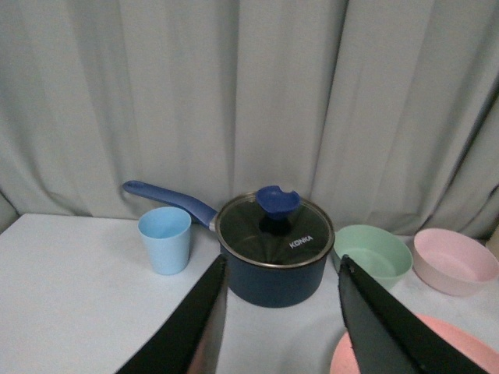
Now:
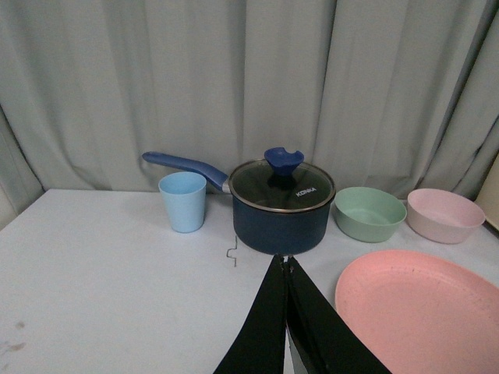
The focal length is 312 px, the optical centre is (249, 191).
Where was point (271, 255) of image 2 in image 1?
[260, 308]
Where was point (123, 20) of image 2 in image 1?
[97, 40]
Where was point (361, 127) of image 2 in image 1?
[366, 163]
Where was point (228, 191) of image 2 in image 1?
[215, 231]
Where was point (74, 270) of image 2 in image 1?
[38, 322]
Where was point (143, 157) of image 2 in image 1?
[124, 187]
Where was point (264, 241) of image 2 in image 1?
[253, 293]
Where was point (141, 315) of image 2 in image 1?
out of view
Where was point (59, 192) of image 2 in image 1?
[34, 218]
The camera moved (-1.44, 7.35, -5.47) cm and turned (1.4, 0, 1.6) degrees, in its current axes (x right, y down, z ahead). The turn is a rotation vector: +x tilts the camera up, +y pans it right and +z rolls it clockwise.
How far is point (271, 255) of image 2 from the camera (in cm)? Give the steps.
Match in image 1: (260, 308)
Lens distortion: small
Without the rotation = (260, 308) rotated by (-1.4, 0, -1.6) degrees = (264, 316)
Shift in y = 316 − 255 = 61 px
Pixels from centre = 316 − 191 = 125 px
Depth = (focal length × move down − pixels from centre × move ahead) / shift = (312 × 7.35 − 125 × (-5.47)) / 61 = (2293.2 − (-683.75)) / 61 = 2976.95 / 61 = 48.8 cm
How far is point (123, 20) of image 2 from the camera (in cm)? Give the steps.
Match in image 1: (97, 40)
Lens distortion: small
Without the rotation = (97, 40) rotated by (-1.4, 0, -1.6) degrees = (95, 54)
Shift in y = 54 − 20 = 34 px
Pixels from centre = 54 − 191 = -137 px
Depth = (focal length × move down − pixels from centre × move ahead) / shift = (312 × 7.35 − (-137) × (-5.47)) / 34 = (2293.2 − 749.39) / 34 = 1543.81 / 34 = 45.4 cm
